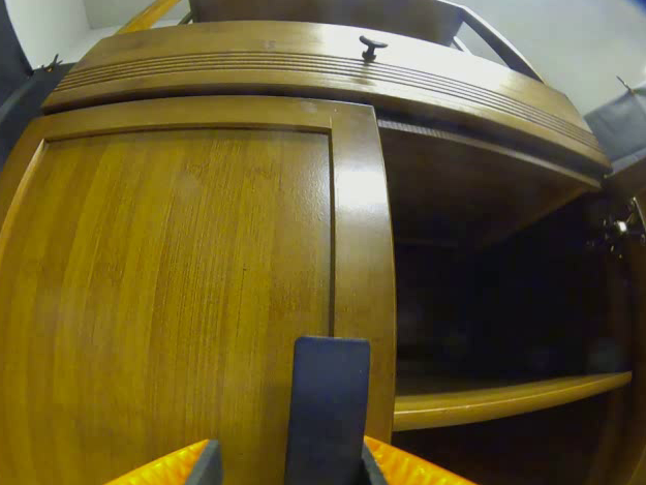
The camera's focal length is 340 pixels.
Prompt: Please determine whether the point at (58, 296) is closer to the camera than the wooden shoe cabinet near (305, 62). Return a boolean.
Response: true

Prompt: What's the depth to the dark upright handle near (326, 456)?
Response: 10.1 centimeters

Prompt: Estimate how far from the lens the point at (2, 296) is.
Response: 13.0 centimeters

